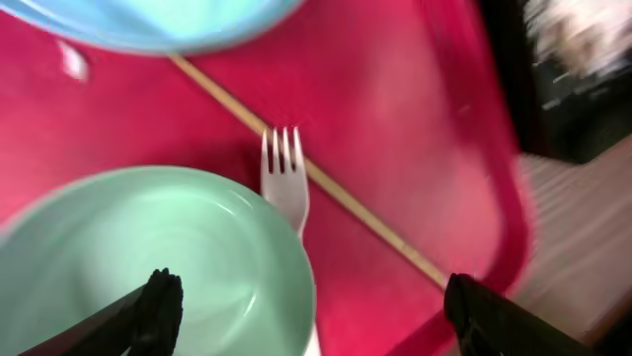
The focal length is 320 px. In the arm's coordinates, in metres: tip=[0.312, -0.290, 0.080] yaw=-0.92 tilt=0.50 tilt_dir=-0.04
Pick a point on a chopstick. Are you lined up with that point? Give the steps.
Chopstick: at (247, 117)
Where the gripper would land: (274, 243)
Error right in the picture ≈ -0.009 m
Error up in the picture ≈ 0.059 m
Picture right, in the arm's axes = (cos(yaw), sin(yaw)) = (cos(-0.92), sin(-0.92)) = (0.606, -0.796)
Picture up, in the arm's axes = (-sin(yaw), cos(yaw)) = (0.796, 0.606)
Move = error right * picture right + error up * picture up = -0.009 * (0.606, -0.796) + 0.059 * (0.796, 0.606) = (0.042, 0.043) m
New position = tip + move = (0.312, -0.290) + (0.042, 0.043) = (0.354, -0.247) m
Distance to move = sqrt(0.042^2 + 0.043^2) = 0.060 m
Lined up (within 0.02 m)? 0.060 >= 0.02, so no
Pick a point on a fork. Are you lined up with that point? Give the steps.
Fork: at (283, 184)
Where the gripper would land: (274, 243)
Error right in the picture ≈ 0.010 m
Error up in the picture ≈ 0.025 m
Picture right, in the arm's axes = (cos(yaw), sin(yaw)) = (cos(-0.92), sin(-0.92)) = (0.606, -0.796)
Picture up, in the arm's axes = (-sin(yaw), cos(yaw)) = (0.796, 0.606)
Move = error right * picture right + error up * picture up = 0.010 * (0.606, -0.796) + 0.025 * (0.796, 0.606) = (0.026, 0.007) m
New position = tip + move = (0.312, -0.290) + (0.026, 0.007) = (0.338, -0.283) m
Distance to move = sqrt(0.026^2 + 0.007^2) = 0.027 m
Lined up (within 0.02 m)? 0.027 >= 0.02, so no
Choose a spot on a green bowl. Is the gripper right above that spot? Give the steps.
Green bowl: at (136, 221)
Where the gripper would land: (274, 243)
Error right in the picture ≈ -0.059 m
Error up in the picture ≈ 0.010 m
Picture right, in the arm's axes = (cos(yaw), sin(yaw)) = (cos(-0.92), sin(-0.92)) = (0.606, -0.796)
Picture up, in the arm's axes = (-sin(yaw), cos(yaw)) = (0.796, 0.606)
Move = error right * picture right + error up * picture up = -0.059 * (0.606, -0.796) + 0.010 * (0.796, 0.606) = (-0.028, 0.053) m
New position = tip + move = (0.312, -0.290) + (-0.028, 0.053) = (0.284, -0.237) m
Distance to move = sqrt((-0.028)^2 + 0.053^2) = 0.060 m
Lined up (within 0.02 m)? 0.060 >= 0.02, so no
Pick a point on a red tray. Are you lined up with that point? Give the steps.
Red tray: at (369, 72)
Where the gripper would land: (274, 243)
Error right in the picture ≈ 0.063 m
Error up in the picture ≈ 0.089 m
Picture right, in the arm's axes = (cos(yaw), sin(yaw)) = (cos(-0.92), sin(-0.92)) = (0.606, -0.796)
Picture up, in the arm's axes = (-sin(yaw), cos(yaw)) = (0.796, 0.606)
Move = error right * picture right + error up * picture up = 0.063 * (0.606, -0.796) + 0.089 * (0.796, 0.606) = (0.109, 0.004) m
New position = tip + move = (0.312, -0.290) + (0.109, 0.004) = (0.421, -0.286) m
Distance to move = sqrt(0.109^2 + 0.004^2) = 0.109 m
Lined up (within 0.02 m)? 0.109 >= 0.02, so no
